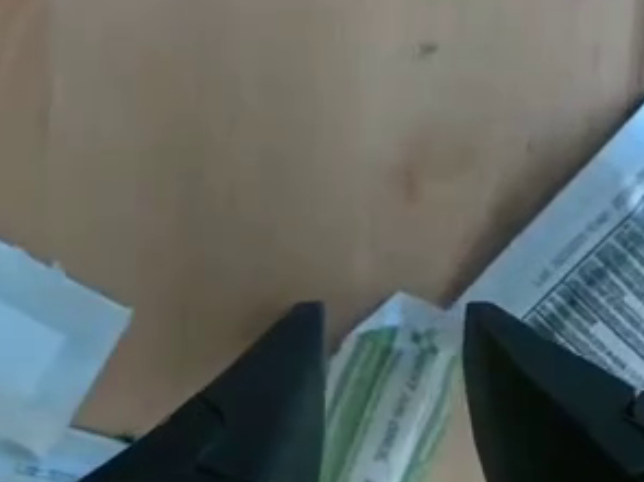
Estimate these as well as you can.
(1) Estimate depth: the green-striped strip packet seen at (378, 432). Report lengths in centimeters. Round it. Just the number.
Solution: 11
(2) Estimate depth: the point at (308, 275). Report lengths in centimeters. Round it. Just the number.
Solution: 11
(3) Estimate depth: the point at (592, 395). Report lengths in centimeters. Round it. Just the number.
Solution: 7
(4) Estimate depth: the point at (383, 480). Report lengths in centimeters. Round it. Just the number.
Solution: 12
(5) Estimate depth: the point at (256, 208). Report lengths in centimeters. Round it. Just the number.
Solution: 10
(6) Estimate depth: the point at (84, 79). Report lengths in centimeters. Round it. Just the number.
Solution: 10
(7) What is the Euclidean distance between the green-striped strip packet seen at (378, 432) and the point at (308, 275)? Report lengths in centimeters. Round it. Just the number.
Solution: 3
